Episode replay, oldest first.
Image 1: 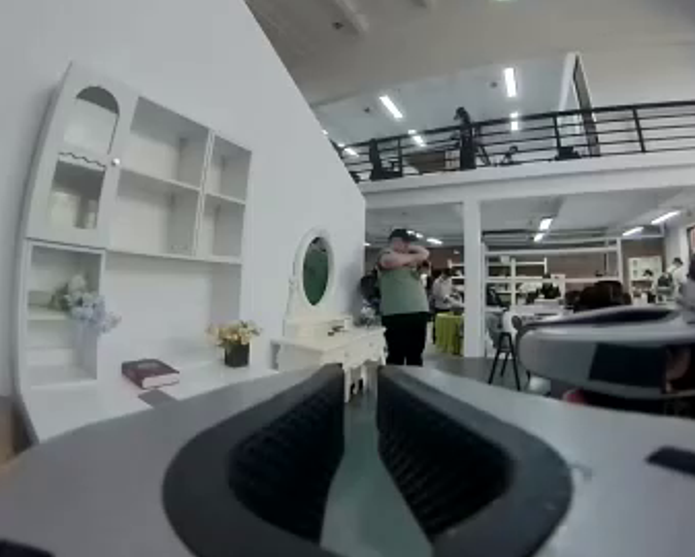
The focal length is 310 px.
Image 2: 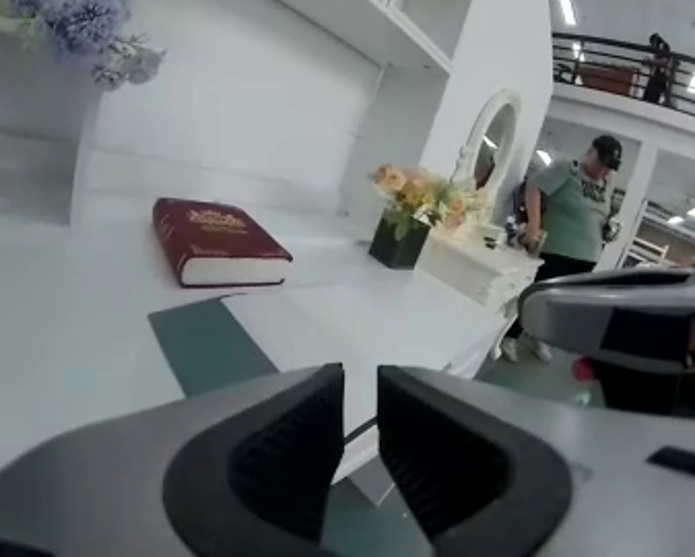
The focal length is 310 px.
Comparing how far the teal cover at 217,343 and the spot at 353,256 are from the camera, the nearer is the teal cover at 217,343.
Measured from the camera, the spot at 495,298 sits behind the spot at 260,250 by 3 feet.
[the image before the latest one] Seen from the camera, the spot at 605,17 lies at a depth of 10 feet.
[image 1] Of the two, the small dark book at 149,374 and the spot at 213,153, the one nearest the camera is the small dark book at 149,374.
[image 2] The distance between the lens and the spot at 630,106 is 8 feet.
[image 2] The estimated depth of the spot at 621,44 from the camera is 8 feet.
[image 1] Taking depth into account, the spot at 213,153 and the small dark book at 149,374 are 4 feet apart.
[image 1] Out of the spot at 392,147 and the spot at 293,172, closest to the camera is the spot at 293,172.
